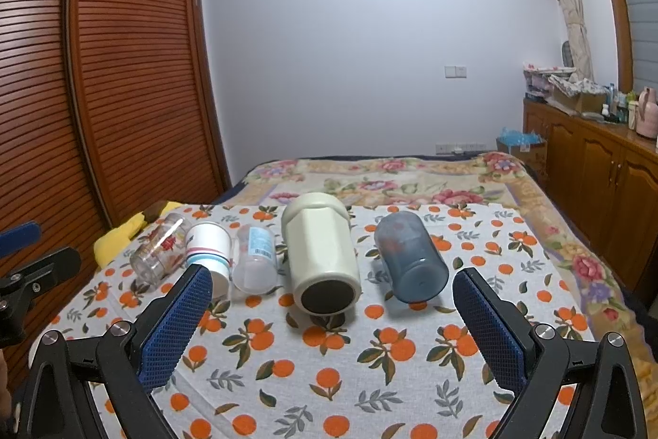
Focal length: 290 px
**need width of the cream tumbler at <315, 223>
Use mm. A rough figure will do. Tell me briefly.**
About 70 mm.

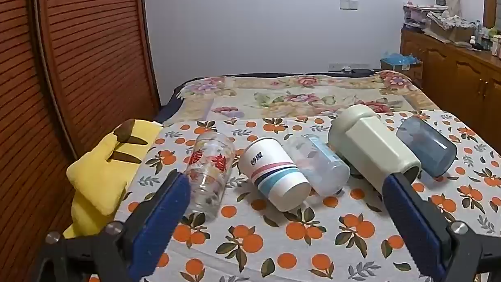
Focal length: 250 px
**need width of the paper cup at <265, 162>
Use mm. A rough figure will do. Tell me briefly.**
About 57 mm.

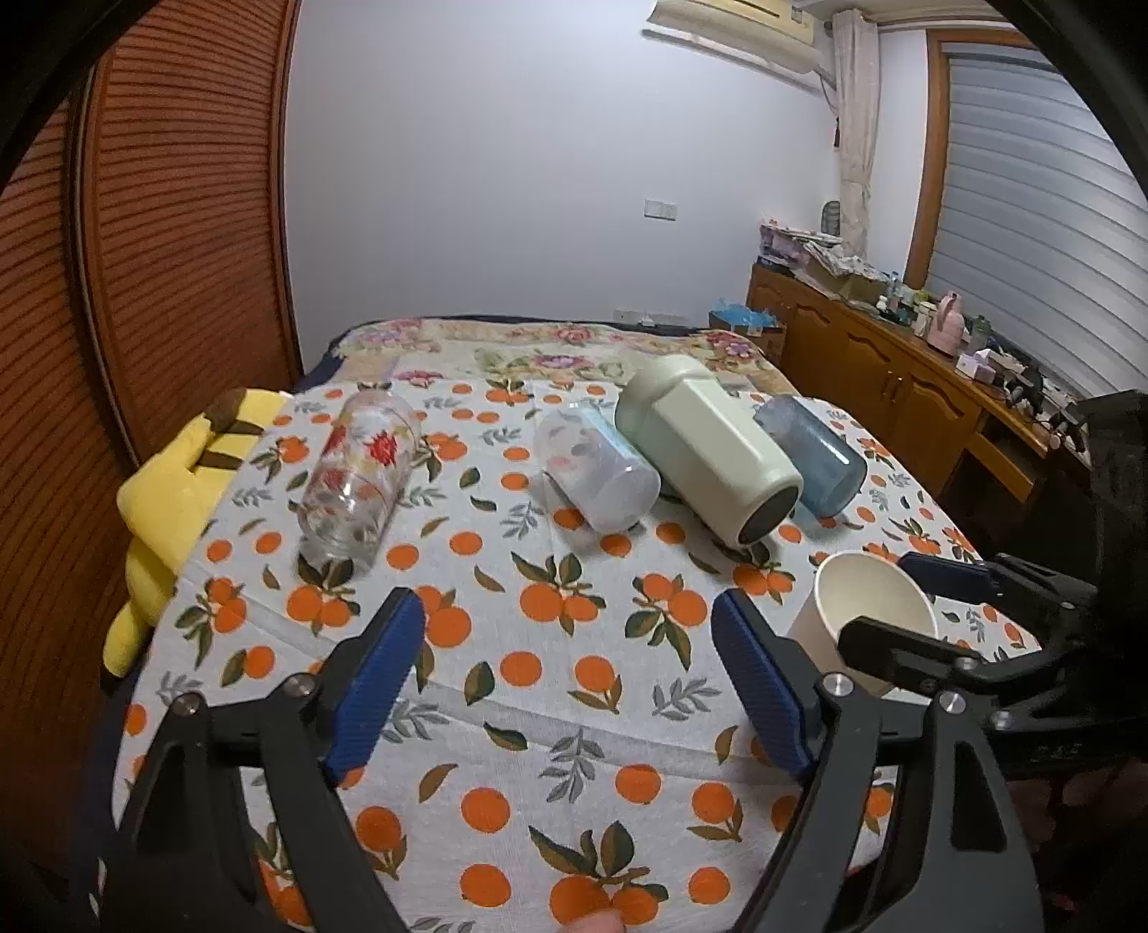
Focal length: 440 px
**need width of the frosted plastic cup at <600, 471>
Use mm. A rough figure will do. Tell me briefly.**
About 53 mm.

